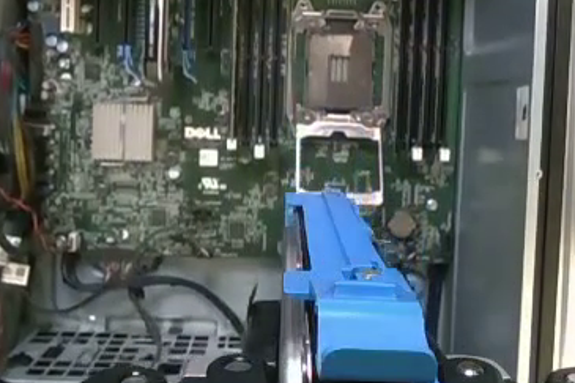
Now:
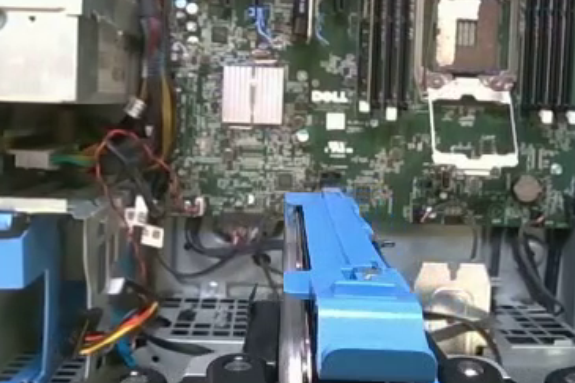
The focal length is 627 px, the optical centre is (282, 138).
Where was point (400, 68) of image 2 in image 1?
[273, 104]
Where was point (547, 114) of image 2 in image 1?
[417, 151]
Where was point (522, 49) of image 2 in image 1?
[395, 85]
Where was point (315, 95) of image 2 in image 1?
[188, 131]
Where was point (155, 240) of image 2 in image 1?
[19, 278]
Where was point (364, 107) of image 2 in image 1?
[231, 145]
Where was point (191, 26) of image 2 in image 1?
[64, 62]
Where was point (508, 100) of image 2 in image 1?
[378, 136]
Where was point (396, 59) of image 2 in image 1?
[268, 95]
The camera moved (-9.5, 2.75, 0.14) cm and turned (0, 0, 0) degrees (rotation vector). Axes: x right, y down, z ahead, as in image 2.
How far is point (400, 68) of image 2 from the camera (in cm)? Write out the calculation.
Same point in image 1: (273, 104)
Lens distortion: small
With the camera's turn undone = (273, 104) rotated by (0, 0, 0) degrees = (273, 104)
Shift in x = 273 - 400 = -127 px
Pixels from centre = 273 - 282 = -9 px
Depth = (focal length * move right - pixels from centre * move ahead) / shift = (627 * (-9.5) - (-9) * 0.14) / (-127) = (-5956.5 - (-1.26)) / (-127) = -5955.24 / (-127) = 46.9 cm
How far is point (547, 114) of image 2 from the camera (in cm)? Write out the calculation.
Same point in image 1: (417, 151)
Lens distortion: small
With the camera's turn undone = (417, 151) rotated by (0, 0, 0) degrees = (417, 151)
Shift in x = 417 - 547 = -130 px
Pixels from centre = 417 - 282 = 135 px
Depth = (focal length * move right - pixels from centre * move ahead) / shift = (627 * (-9.5) - 135 * 0.14) / (-130) = (-5956.5 - 18.9) / (-130) = -5975.4 / (-130) = 46.0 cm
